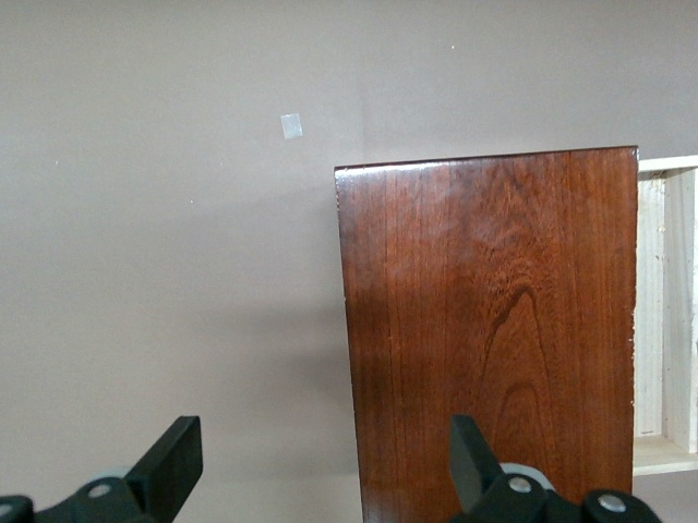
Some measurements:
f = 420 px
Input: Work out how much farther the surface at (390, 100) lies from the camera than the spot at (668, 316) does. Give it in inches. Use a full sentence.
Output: Seen from the camera, the surface at (390, 100) lies further off than the spot at (668, 316) by about 3.6 inches.
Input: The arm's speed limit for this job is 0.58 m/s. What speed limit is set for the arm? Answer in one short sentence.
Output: The arm's speed limit is 0.58 m/s.
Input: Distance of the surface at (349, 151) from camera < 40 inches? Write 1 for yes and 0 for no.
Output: 1
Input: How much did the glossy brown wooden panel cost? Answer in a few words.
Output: Can't tell from the photo.
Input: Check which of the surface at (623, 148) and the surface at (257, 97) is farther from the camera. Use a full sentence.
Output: Of the surface at (623, 148) and the surface at (257, 97), the one sitting further away is the surface at (257, 97).
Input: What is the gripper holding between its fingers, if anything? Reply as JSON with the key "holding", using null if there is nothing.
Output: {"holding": null}
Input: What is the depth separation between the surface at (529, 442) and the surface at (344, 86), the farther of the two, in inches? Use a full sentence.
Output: Along the depth axis, the surface at (344, 86) lies beyond the surface at (529, 442) by 6.1 inches.
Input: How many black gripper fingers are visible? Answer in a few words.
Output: Two fingers.
